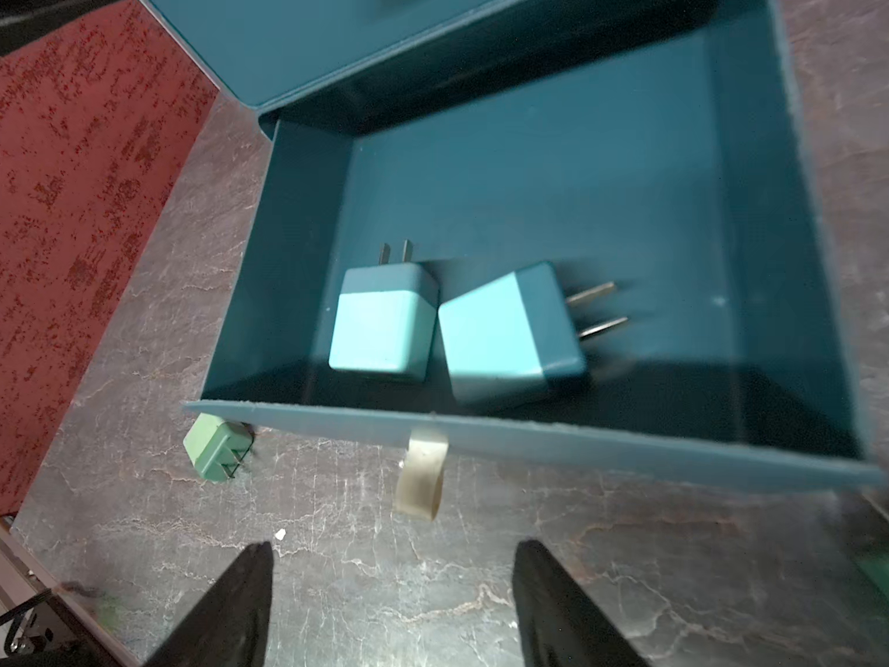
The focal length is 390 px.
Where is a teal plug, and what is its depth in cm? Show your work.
Location: (382, 327)
Endpoints: (376, 374), (393, 264)
Apparent span = √((393 − 376)² + (374 − 264)²) = 111 px
Actual span ≈ 4.5 cm
Distance from the camera = focal length × actual span / apparent span = 390 × 4.5 / 111 = 15.8 cm
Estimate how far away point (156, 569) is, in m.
0.321
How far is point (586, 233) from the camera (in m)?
0.156
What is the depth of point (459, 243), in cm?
18.5
